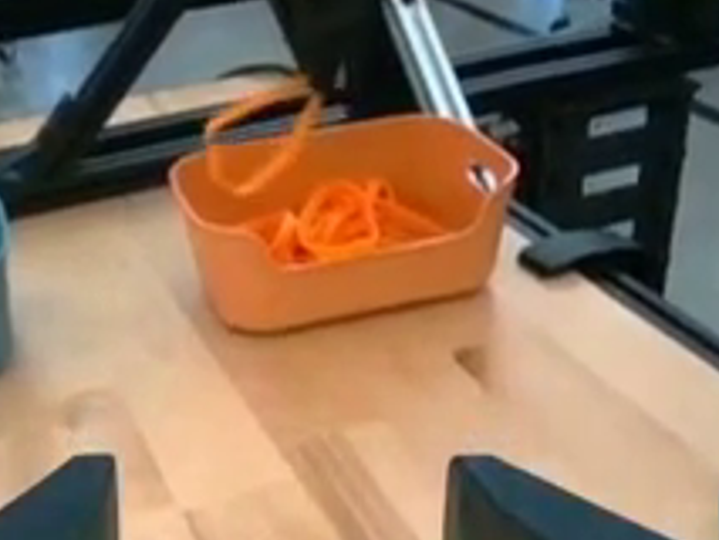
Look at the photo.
> Which is closer to where the photo was taken from, the spot at pixel [629, 285] or the spot at pixel [713, 258]?
The spot at pixel [629, 285] is nearer the lens.
> The spot at pixel [487, 106] is how far from the camera?
Estimated at 75.0 cm.
> Okay, the spot at pixel [109, 156] versus the spot at pixel [210, 197]: which one's closer to the camera?
The spot at pixel [210, 197] is closer to the camera.
> Roughly how far is the spot at pixel [210, 197] from the spot at pixel [713, 258] in the actual scene?
About 192.4 cm.
> How far is the spot at pixel [217, 349] from where the picture was taken?
It's 50.2 cm away.
> Please report the distance between the lens and the spot at pixel [329, 143].
57.7 cm.
> Can you estimate how far the spot at pixel [629, 285] is from the spot at pixel [217, 349]?
19.9 cm or so.
